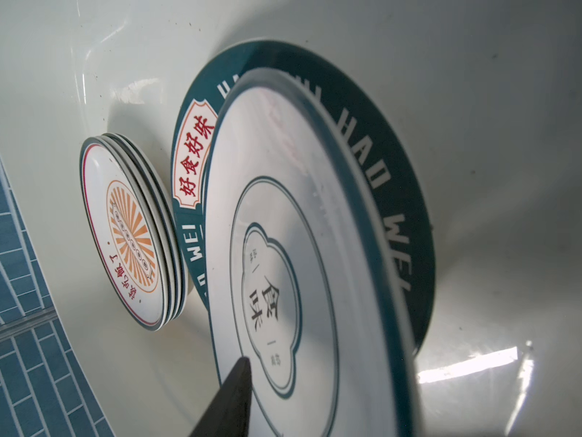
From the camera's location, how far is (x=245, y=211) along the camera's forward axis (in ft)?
0.441

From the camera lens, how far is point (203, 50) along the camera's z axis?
0.152m

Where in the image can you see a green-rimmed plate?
(393, 170)

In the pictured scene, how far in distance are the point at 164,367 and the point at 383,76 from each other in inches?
11.74

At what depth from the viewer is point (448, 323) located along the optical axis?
9.7 cm

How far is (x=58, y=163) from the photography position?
29.0cm

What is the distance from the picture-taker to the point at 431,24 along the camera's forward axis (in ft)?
0.262

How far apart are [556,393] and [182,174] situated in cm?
20.8

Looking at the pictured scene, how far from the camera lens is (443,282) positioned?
3.78 inches

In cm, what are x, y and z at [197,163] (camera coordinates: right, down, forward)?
(-6.2, -3.4, 16.5)

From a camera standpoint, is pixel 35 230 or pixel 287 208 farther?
pixel 35 230

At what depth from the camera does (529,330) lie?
81 mm

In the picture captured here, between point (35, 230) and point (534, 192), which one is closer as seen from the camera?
point (534, 192)

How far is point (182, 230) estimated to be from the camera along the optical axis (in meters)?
0.192

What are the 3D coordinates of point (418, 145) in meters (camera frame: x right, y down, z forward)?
(0.047, -0.025, 0.090)

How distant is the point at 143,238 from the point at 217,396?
0.202m

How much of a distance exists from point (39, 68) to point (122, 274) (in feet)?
0.677

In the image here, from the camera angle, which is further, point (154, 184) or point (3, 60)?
point (3, 60)
